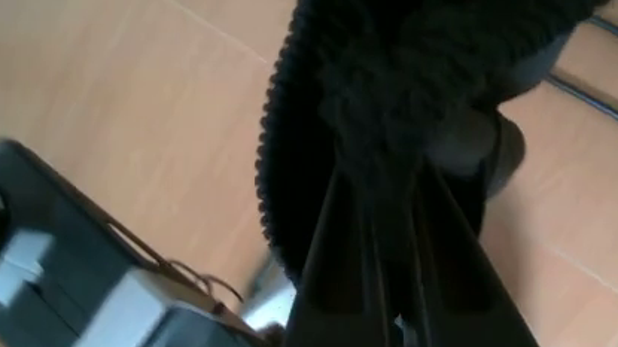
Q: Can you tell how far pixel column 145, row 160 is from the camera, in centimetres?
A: 157.4
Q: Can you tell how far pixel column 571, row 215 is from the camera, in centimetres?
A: 109.6
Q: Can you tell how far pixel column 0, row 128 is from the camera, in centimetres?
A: 184.6
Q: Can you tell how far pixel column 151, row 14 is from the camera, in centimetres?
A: 158.9
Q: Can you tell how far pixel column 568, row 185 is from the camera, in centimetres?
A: 110.2
